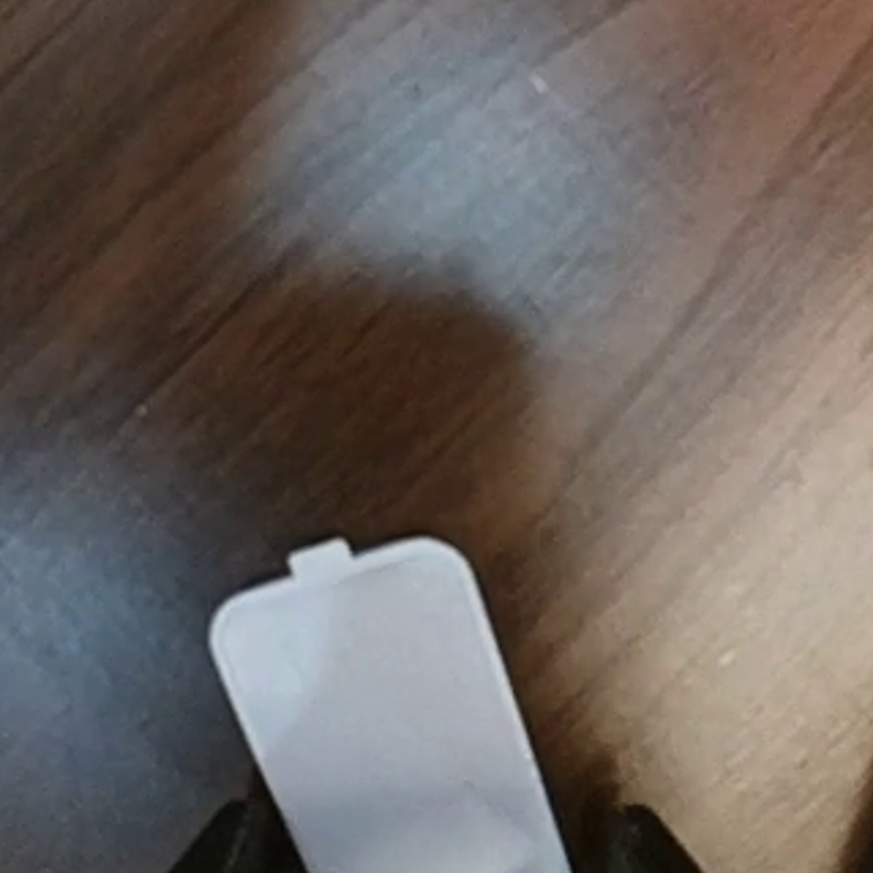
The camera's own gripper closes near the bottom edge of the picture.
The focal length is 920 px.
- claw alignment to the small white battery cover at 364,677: Left: 0.01 m, up: 0.02 m.
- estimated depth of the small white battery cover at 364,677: 0.09 m.
